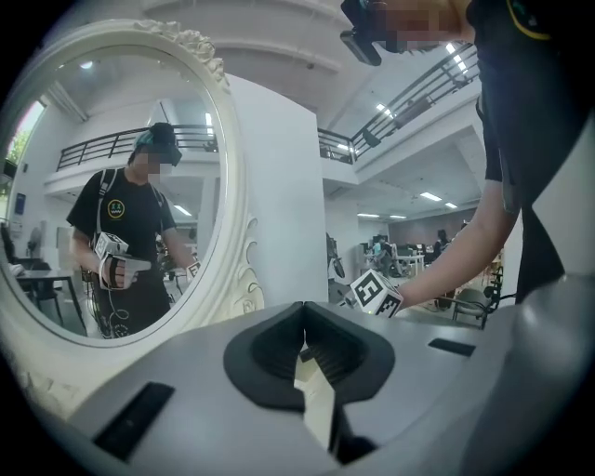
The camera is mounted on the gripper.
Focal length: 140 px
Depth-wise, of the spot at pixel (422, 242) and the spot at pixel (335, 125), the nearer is the spot at pixel (335, 125).
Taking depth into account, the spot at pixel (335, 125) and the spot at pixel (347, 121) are 0.4 m apart.
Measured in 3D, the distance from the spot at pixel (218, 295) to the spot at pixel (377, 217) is 5.7 m.
